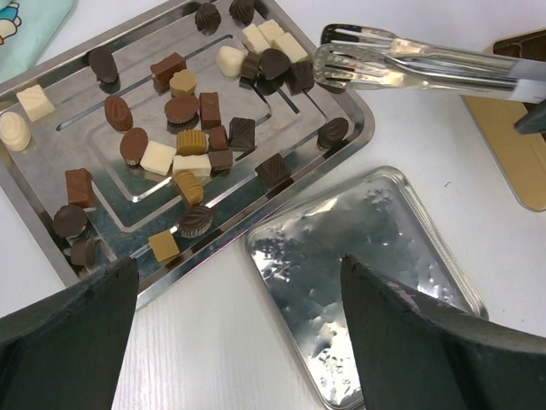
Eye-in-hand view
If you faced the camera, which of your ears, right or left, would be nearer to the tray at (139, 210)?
Right

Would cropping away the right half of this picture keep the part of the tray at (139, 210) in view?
Yes

